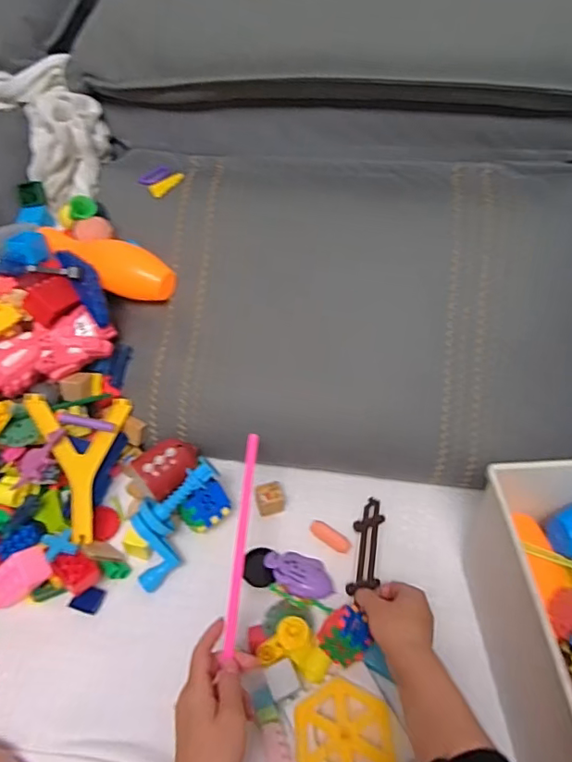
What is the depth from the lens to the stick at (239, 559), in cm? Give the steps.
Opposite edges: (252, 433), (227, 659)
Real size parallel to the image plane ≈ 23.3 cm
Size in pixels = √((252 - 227)² + (659 - 433)²) = 227 px
Focal length ≈ 540 px
Depth = focal length · real size / size in pixels = 540 · 23.3 / 227 = 55.4 cm
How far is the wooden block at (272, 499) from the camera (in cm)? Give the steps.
Opposite edges: (270, 482), (270, 516)
Real size parallel to the image plane ≈ 4.3 cm
Size in pixels = 516 - 482 = 34 px
Depth = focal length · real size / size in pixels = 540 · 4.3 / 34 = 68.3 cm
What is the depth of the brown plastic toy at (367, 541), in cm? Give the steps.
Opposite edges: (372, 497), (361, 589)
Real size parallel to the image plane ≈ 10.8 cm
Size in pixels = √((372 - 361)² + (589 - 497)²) = 93 px
Depth = focal length · real size / size in pixels = 540 · 10.8 / 93 = 62.7 cm
